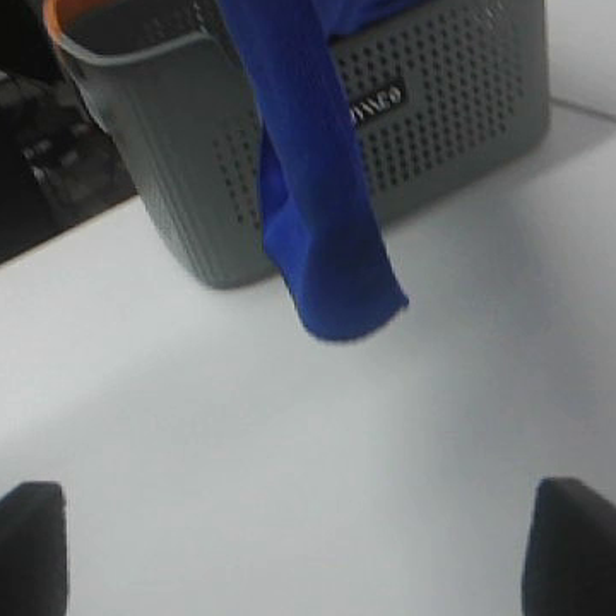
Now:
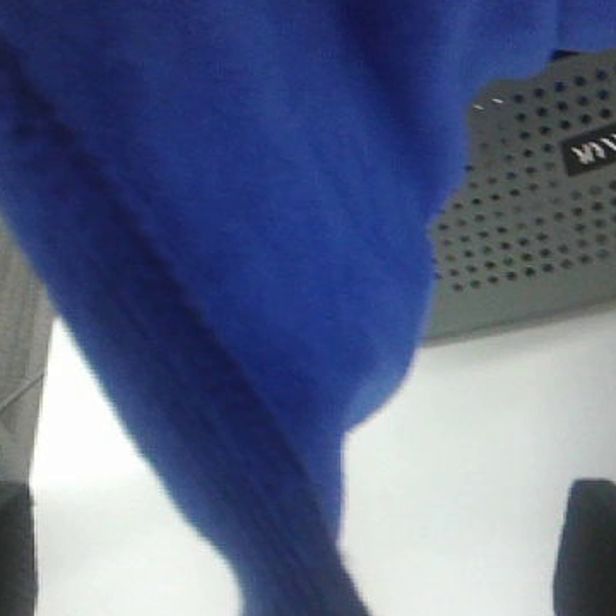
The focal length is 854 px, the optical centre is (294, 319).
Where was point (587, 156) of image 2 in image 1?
[353, 119]
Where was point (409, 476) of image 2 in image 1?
[281, 356]
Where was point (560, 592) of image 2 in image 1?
on the gripper
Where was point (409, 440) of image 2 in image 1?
[273, 335]
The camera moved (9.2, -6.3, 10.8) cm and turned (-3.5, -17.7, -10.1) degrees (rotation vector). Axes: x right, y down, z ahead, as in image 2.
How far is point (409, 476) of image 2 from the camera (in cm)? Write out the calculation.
In image 1: (281, 356)
Lens distortion: small
Without the rotation = (281, 356) rotated by (3.5, 17.7, 10.1) degrees = (549, 325)
Shift in y = 325 - 476 = -151 px
Pixels from centre = 325 - 319 = 6 px
Depth = (focal length * move down - pixels from centre * move ahead) / shift = (854 * (-6.3) - 6 * 10.8) / (-151) = (-5380.2 - 64.8) / (-151) = -5445 / (-151) = 36.1 cm
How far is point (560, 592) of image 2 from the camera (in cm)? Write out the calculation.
In image 1: it moves with the camera, so can't triangulate
Estimated depth ≈ 12.1 cm
